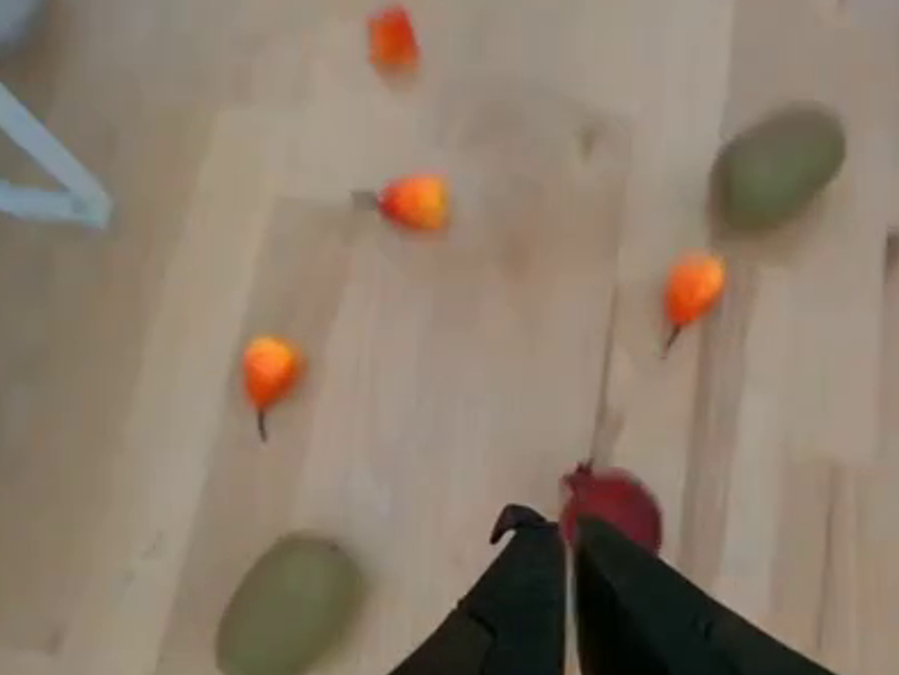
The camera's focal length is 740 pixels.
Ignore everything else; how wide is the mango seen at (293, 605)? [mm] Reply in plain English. The real-world width of the mango seen at (293, 605) is close to 48 mm.
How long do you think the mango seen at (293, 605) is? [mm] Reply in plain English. In real life, the mango seen at (293, 605) is about 70 mm long.
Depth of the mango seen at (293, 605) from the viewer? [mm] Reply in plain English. The camera sees the mango seen at (293, 605) at a depth of 313 mm.
